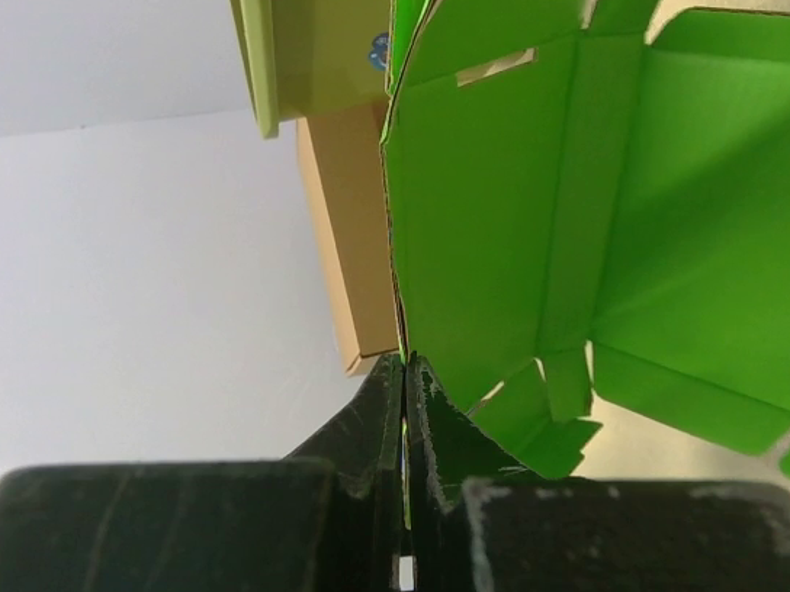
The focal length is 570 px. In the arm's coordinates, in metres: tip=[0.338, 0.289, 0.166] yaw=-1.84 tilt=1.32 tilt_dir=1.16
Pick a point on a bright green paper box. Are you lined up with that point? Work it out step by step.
Bright green paper box: at (652, 203)
Where the gripper would land if lowered vertically: (735, 303)
Gap right in the image ≈ -0.023 m
Gap up in the image ≈ 0.023 m
Image right, in the arm's axes = (cos(yaw), sin(yaw)) = (cos(-1.84), sin(-1.84)) = (-0.266, -0.964)
Image up, in the arm's axes = (-sin(yaw), cos(yaw)) = (0.964, -0.266)
Move = gap right × image right + gap up × image up = -0.023 × (-0.266, -0.964) + 0.023 × (0.964, -0.266) = (0.028, 0.016) m
Target = tip + move = (0.338, 0.289) + (0.028, 0.016) = (0.366, 0.305) m
Length of the move = √(0.028² + 0.016²) = 0.032 m
Lined up (within 0.02 m)? 0.032 ≥ 0.02, so no
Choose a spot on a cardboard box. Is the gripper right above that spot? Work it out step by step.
Cardboard box: at (336, 142)
Where the gripper would land if lowered vertically: (735, 303)
Gap right in the image ≈ -0.364 m
Gap up in the image ≈ -0.118 m (measured in the arm's xy plane; from this camera angle, the point appears above the landing spot)
Image right, in the arm's axes = (cos(yaw), sin(yaw)) = (cos(-1.84), sin(-1.84)) = (-0.266, -0.964)
Image up, in the arm's axes = (-sin(yaw), cos(yaw)) = (0.964, -0.266)
Move = gap right × image right + gap up × image up = -0.364 × (-0.266, -0.964) + (-0.118) × (0.964, -0.266) = (-0.017, 0.382) m
Target = tip + move = (0.338, 0.289) + (-0.017, 0.382) = (0.321, 0.671) m
Length of the move = √((-0.017)² + 0.382²) = 0.382 m
Lined up (within 0.02 m)? 0.382 ≥ 0.02, so no
